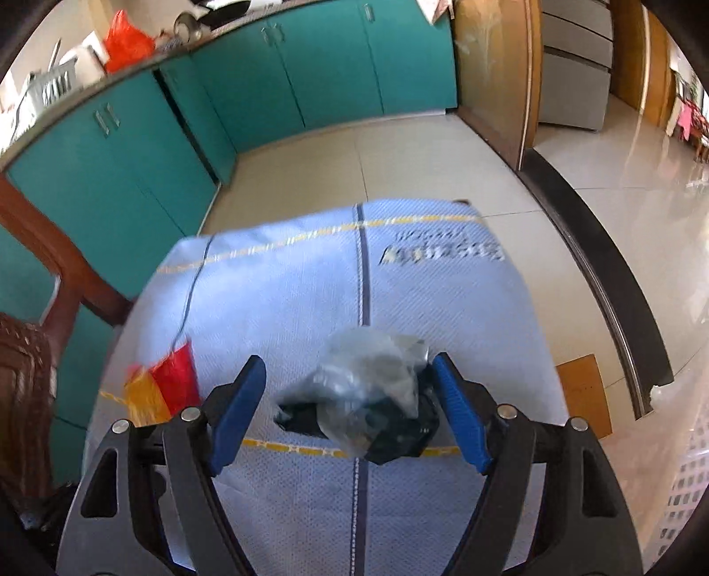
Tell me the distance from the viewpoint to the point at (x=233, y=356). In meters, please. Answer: It's about 0.176 m away.
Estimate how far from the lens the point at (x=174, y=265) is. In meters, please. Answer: I'd estimate 0.260 m.
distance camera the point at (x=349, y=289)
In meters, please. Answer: Roughly 0.182 m.
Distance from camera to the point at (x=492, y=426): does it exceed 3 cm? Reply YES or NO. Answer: YES
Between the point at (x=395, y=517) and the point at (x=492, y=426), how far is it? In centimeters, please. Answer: Roughly 8.3 cm in a straight line.
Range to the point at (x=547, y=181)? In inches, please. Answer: The camera is 30.9 in from the point at (x=547, y=181).
